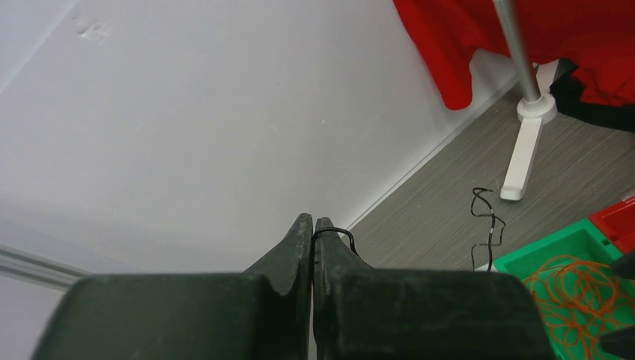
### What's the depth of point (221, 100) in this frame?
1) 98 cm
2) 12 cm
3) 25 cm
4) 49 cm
4

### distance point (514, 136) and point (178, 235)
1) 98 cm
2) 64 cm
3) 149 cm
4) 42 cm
2

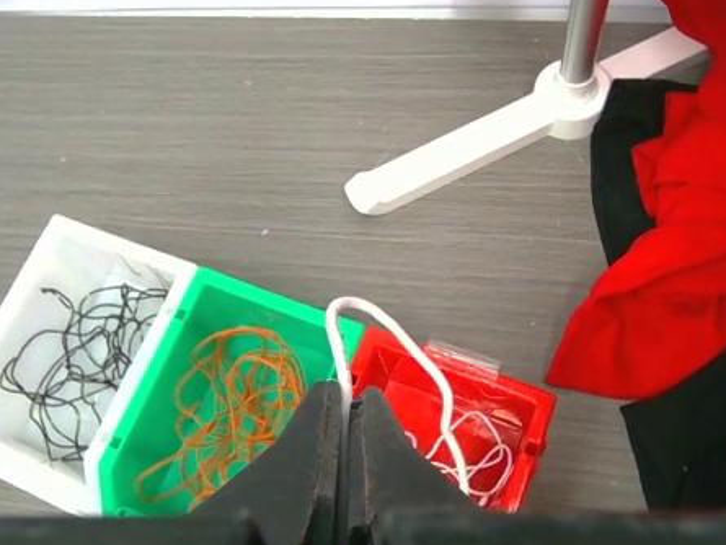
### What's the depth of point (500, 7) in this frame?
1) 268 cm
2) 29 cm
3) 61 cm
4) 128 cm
3

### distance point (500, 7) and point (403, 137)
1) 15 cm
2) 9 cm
1

